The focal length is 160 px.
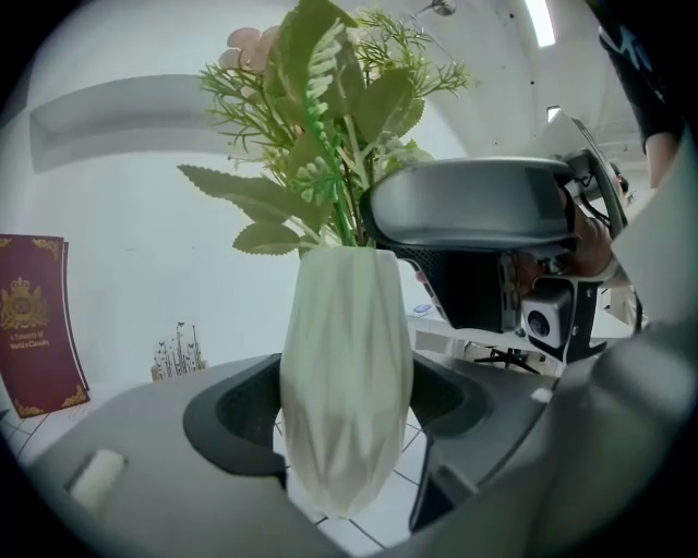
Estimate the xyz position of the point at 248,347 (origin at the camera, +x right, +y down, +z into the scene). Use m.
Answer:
(-0.276, 0.198, 0.400)

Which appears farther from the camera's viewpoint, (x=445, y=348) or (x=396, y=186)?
(x=445, y=348)

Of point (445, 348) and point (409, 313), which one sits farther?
point (445, 348)

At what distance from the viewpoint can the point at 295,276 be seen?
19.32 inches

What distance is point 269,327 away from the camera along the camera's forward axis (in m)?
0.440

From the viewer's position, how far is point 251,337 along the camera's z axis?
40.7cm

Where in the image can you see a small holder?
(180, 352)

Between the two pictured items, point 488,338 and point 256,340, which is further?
point 488,338

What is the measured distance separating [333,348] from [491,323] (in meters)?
0.114

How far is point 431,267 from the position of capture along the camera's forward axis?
9.3cm

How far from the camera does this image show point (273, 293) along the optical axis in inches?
17.72

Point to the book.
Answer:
(38, 328)

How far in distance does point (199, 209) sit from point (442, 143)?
64.56 inches

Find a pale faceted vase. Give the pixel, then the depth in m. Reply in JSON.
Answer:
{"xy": [347, 383], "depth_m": 0.058}

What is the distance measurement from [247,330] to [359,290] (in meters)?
0.463

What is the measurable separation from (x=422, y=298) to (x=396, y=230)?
991 millimetres

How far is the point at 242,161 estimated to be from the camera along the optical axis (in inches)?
15.10

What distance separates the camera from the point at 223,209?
36.7 cm

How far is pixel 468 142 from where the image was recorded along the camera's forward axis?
177.7 centimetres

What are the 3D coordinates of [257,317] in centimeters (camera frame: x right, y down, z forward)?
(-24.9, 11.6, 42.2)
